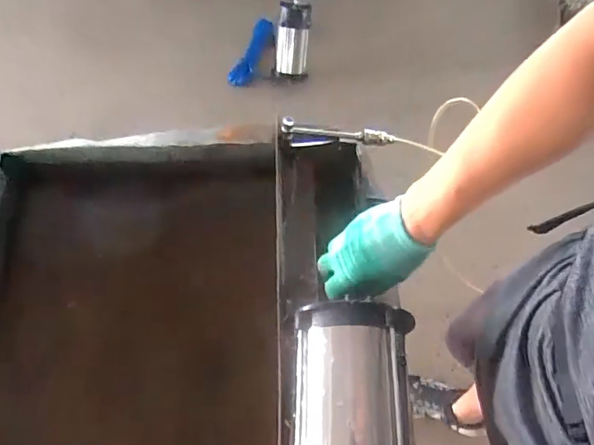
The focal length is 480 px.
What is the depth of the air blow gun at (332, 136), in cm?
73.9
